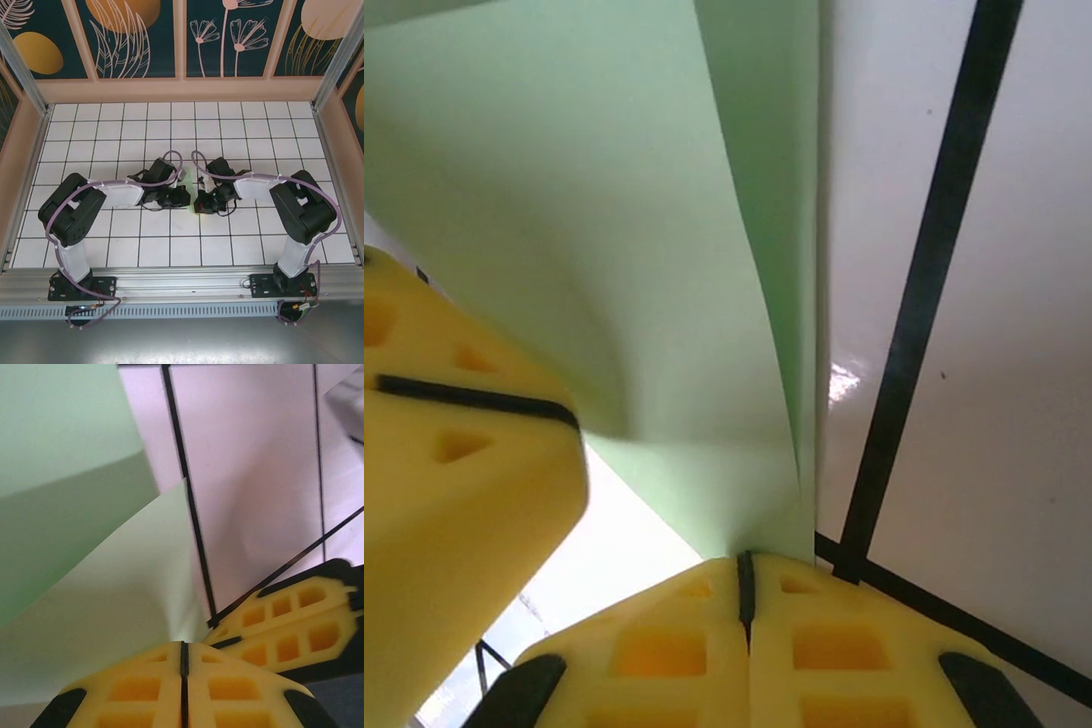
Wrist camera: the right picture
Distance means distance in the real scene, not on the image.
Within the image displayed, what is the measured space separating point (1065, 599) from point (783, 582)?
3.4cm

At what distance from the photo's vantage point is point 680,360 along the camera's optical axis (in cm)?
8.2

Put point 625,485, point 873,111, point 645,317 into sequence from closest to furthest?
1. point 873,111
2. point 645,317
3. point 625,485

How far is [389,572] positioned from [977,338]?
0.199ft

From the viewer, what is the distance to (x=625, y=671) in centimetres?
6.8

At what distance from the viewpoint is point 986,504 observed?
0.066m

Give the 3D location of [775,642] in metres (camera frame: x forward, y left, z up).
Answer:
(0.066, -0.005, -0.031)

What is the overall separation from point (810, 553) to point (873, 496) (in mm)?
15

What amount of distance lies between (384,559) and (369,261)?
0.043 metres

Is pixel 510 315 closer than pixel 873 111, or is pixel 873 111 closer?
pixel 873 111

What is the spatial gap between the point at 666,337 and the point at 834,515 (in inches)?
1.30

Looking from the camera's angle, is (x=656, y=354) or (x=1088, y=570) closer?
(x=1088, y=570)

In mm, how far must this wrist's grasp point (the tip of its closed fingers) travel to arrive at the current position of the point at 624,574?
33

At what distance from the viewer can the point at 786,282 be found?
0.231 feet

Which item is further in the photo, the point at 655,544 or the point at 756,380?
the point at 655,544

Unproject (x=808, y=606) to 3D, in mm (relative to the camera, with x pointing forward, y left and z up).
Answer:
(73, -10, -30)

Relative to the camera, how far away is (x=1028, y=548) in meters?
0.065

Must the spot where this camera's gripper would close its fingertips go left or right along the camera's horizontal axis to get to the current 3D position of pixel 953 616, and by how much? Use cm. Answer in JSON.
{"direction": "right", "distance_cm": 2.5}

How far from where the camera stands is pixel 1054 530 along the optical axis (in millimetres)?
63

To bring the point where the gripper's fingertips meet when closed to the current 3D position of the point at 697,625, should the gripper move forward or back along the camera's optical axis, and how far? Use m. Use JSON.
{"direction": "back", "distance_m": 0.023}

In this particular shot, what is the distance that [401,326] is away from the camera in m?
0.072

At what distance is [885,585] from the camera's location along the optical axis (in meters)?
0.079

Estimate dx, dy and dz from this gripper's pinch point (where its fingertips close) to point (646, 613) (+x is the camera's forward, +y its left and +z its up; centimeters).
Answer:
(-2.0, 1.3, 0.5)

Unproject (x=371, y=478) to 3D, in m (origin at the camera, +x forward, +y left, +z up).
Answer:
(0.055, 0.033, -0.011)

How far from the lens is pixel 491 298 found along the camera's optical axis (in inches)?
3.42

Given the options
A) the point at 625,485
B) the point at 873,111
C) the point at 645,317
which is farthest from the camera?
the point at 625,485
